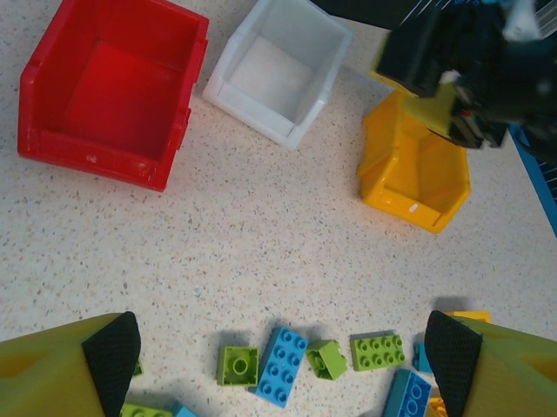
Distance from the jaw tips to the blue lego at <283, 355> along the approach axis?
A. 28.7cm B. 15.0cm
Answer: B
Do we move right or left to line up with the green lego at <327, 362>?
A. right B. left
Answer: A
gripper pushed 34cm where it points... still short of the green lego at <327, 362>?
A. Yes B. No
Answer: B
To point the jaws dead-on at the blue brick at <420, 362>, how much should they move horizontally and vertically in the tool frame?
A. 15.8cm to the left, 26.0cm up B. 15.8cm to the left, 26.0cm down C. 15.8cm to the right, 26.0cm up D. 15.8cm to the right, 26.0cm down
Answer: D
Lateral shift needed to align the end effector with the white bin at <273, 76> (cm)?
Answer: 1.6cm to the left.
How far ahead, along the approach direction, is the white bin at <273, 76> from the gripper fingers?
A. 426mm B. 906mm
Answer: A
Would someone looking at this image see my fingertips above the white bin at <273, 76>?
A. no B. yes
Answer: A
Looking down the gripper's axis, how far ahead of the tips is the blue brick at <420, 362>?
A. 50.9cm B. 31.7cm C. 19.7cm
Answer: C
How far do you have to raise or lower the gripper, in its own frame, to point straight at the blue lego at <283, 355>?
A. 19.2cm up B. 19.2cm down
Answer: B
